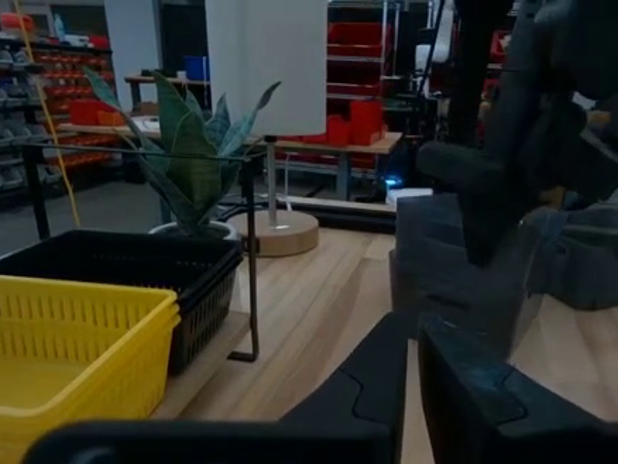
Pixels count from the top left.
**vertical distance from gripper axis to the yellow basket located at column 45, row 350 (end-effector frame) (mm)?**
You need 97 mm down.

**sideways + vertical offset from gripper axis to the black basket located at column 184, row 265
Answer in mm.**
It's 175 mm left and 82 mm down.

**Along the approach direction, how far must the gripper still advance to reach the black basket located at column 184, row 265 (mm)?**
Looks like 265 mm.

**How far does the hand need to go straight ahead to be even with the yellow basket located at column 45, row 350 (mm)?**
Estimated 152 mm.

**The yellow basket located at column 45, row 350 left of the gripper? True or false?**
true

